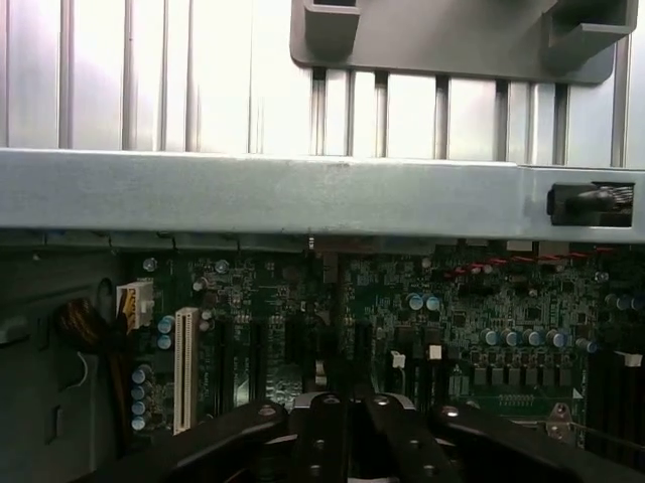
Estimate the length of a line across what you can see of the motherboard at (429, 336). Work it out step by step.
Real size ~ 29.9 cm
Edges: (133, 347), (630, 329)
Size in the image = sqrt((630 - 133)**2 + (347 - 329)**2) = 497 px
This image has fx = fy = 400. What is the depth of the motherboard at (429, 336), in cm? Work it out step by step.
Depth = focal length * real size / size in the image = 400 * 29.9 / 497 = 24.1 cm
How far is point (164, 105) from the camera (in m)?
0.25
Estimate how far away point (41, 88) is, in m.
0.24
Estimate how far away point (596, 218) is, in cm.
8.7
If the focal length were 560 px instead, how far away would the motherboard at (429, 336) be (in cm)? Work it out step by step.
Depth = focal length * real size / size in the image = 560 * 29.9 / 497 = 33.7 cm
